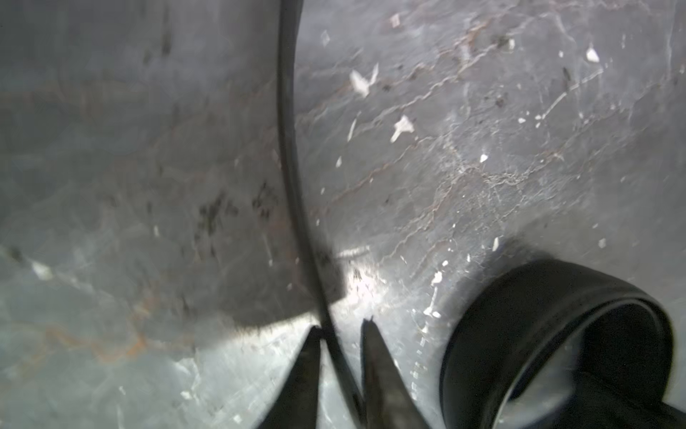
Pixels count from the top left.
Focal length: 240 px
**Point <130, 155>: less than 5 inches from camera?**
yes

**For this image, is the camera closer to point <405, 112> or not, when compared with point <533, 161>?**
yes

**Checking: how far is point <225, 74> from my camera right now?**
3.2 inches

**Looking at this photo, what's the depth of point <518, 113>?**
4.5 inches

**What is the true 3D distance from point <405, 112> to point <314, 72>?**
1.6 inches

